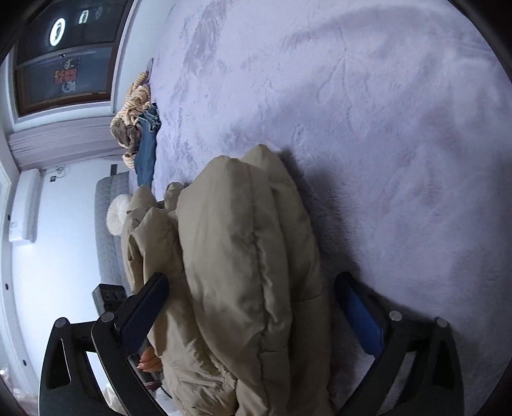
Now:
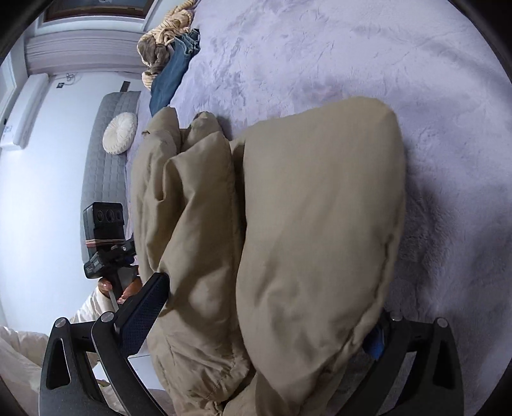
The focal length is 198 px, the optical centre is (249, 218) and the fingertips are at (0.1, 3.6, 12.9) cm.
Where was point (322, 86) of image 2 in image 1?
[230, 134]
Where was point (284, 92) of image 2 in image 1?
[217, 148]
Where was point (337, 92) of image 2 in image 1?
[238, 134]
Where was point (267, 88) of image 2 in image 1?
[207, 148]
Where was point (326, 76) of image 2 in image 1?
[229, 124]
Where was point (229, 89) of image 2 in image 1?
[185, 158]
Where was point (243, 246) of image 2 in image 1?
[186, 279]
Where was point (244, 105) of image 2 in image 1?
[197, 169]
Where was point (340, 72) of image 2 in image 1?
[235, 116]
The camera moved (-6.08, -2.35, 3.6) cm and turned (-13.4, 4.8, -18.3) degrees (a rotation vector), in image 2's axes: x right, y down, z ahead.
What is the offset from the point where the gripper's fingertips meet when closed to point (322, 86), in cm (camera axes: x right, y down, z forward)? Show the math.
Same point in image 1: (230, 134)
Lens distortion: too large to triangulate
Depth by eye ~ 13.2 cm
Right of the camera ~ 6.1 cm
Down from the camera ~ -11.1 cm
From the fingertips = (right, down, depth) - fingertips = (6.1, -11.1, 13.2) - (0.1, 3.6, 12.9) = (6.0, -14.7, 0.3) cm
Would closing now pinch that exact spot? no
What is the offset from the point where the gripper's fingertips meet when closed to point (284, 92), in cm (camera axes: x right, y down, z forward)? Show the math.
Same point in image 1: (217, 148)
Lens distortion: too large to triangulate
Depth by eye ~ 17.2 cm
Right of the camera ~ 3.6 cm
Down from the camera ~ -13.0 cm
From the fingertips = (right, down, depth) - fingertips = (3.6, -13.0, 17.2) - (0.1, 3.6, 12.9) = (3.5, -16.6, 4.3) cm
Would closing now pinch that exact spot? no
